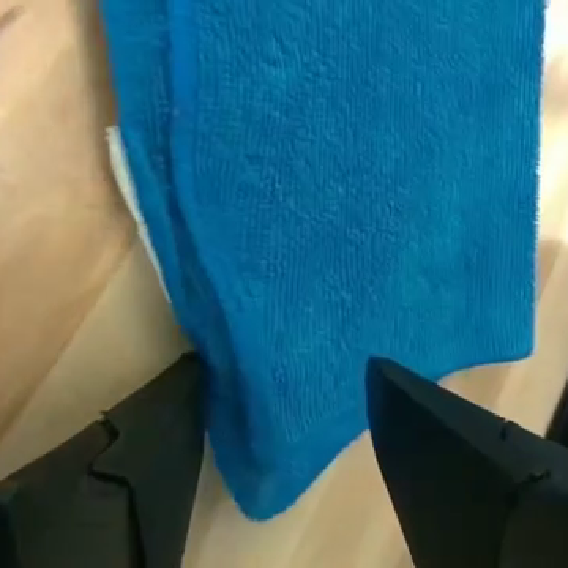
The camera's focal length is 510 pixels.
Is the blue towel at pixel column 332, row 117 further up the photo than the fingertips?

yes

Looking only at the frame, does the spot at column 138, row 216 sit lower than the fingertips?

no

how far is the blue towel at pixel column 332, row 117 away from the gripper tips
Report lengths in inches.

2.1

